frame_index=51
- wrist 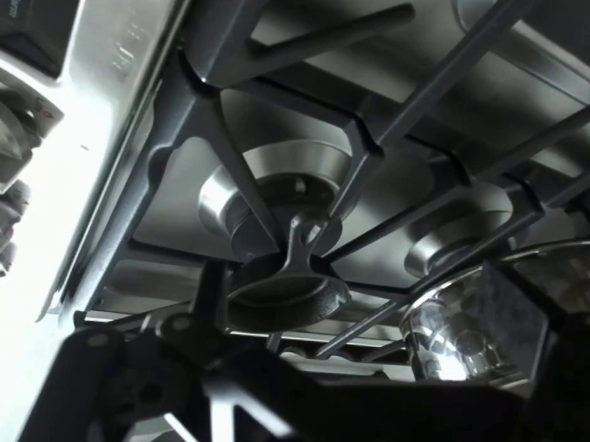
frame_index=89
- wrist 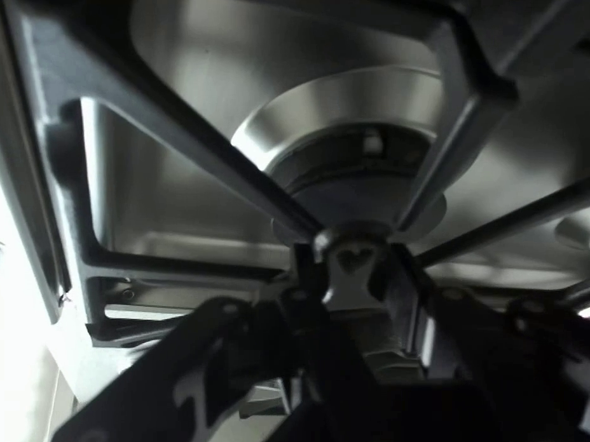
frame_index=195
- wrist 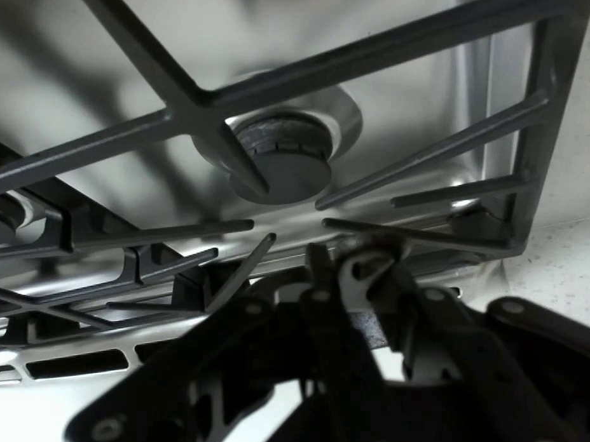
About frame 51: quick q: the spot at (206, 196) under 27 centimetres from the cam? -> no
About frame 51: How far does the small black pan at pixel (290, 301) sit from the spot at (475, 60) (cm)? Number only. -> 21.2
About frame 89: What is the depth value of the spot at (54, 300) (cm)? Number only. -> 25.5
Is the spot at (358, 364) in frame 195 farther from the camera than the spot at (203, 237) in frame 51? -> no
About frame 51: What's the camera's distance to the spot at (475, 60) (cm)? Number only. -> 20.9
